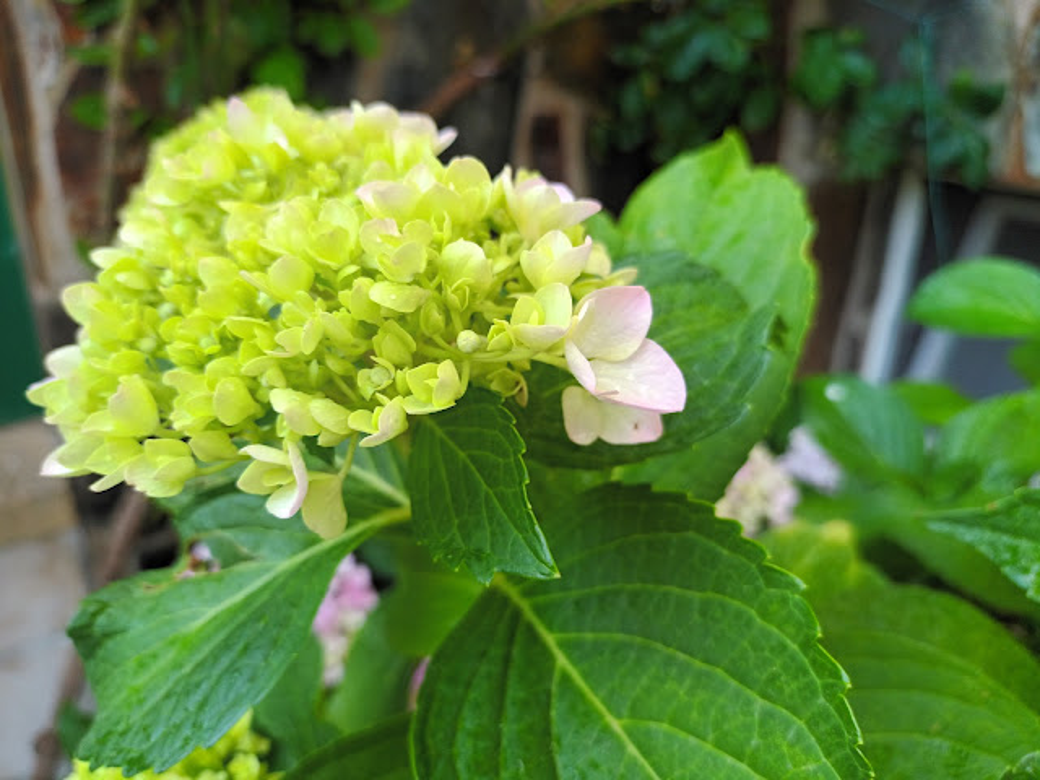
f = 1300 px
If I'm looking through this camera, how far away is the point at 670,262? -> 11.1 in, roughly.
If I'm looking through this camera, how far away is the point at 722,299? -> 10.9 in, roughly.
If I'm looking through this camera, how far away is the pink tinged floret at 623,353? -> 8.9 in, roughly.
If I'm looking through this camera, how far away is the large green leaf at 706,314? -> 10.8 in, roughly.
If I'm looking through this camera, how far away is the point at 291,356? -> 8.9 in, roughly.
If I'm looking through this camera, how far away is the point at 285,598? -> 10.1 in, roughly.
